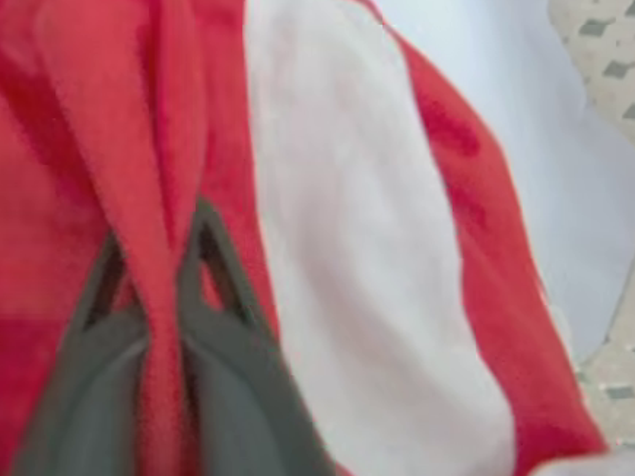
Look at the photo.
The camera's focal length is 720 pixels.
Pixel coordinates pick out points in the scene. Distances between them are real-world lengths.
Estimate the distance that separates the spot at pixel x=605, y=143 and the spot at pixel x=501, y=78.
31 mm
Estimate the distance that separates the spot at pixel x=536, y=151 and the spot at pixel x=578, y=276.
A) 20 mm
B) 61 mm
C) 107 mm
D) 35 mm
D
Where along the depth axis is the spot at pixel x=501, y=78, counting from the camera?
A) 831 mm
B) 332 mm
C) 525 mm
D) 210 mm
D
What's the depth of the spot at pixel x=578, y=276 in this frame?
A) 360 mm
B) 206 mm
B
What depth does the camera see the spot at pixel x=536, y=151 at?
A) 145 mm
B) 210 mm
C) 303 mm
D) 438 mm
B
